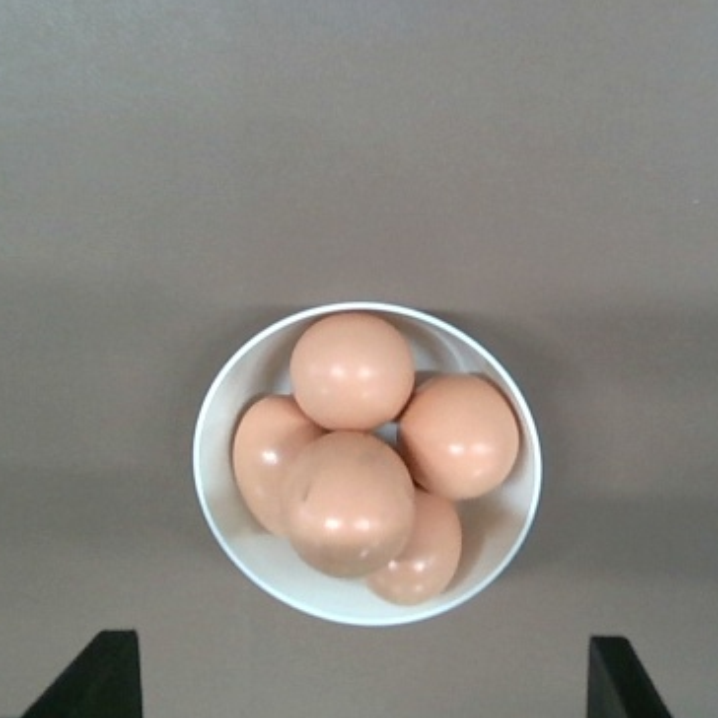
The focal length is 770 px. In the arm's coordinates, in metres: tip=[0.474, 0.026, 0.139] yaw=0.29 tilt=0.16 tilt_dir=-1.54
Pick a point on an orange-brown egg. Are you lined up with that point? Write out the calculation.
Orange-brown egg: pixel (458, 425)
Going straight down, the gripper lands at: (391, 511)
Gap right in the picture: about 0.021 m
Gap up in the picture: about 0.018 m
Picture right, in the arm's axes = (cos(yaw), sin(yaw)) = (cos(0.29), sin(0.29)) = (0.958, 0.286)
Picture up, in the arm's axes = (-sin(yaw), cos(yaw)) = (-0.286, 0.958)
Move = gap right * picture right + gap up * picture up = 0.021 * (0.958, 0.286) + 0.018 * (-0.286, 0.958) = (0.015, 0.023) m
Goal = tip + move = (0.474, 0.026) + (0.015, 0.023) = (0.489, 0.049) m
Distance to move = sqrt(0.015^2 + 0.023^2) = 0.027 m
Lined up (within 0.02 m)? 0.027 >= 0.02, so no
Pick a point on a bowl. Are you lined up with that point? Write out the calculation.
Bowl: pixel (498, 519)
Going straight down, the gripper lands at: (391, 511)
Gap right in the picture: about 0.035 m
Gap up in the picture: about -0.022 m
Picture right, in the arm's axes = (cos(yaw), sin(yaw)) = (cos(0.29), sin(0.29)) = (0.958, 0.286)
Picture up, in the arm's axes = (-sin(yaw), cos(yaw)) = (-0.286, 0.958)
Move = gap right * picture right + gap up * picture up = 0.035 * (0.958, 0.286) + (-0.022) * (-0.286, 0.958) = (0.040, -0.011) m
Goal = tip + move = (0.474, 0.026) + (0.040, -0.011) = (0.514, 0.015) m
Distance to move = sqrt(0.040^2 + (-0.011)^2) = 0.041 m
Lined up (within 0.02 m)? 0.041 >= 0.02, so no
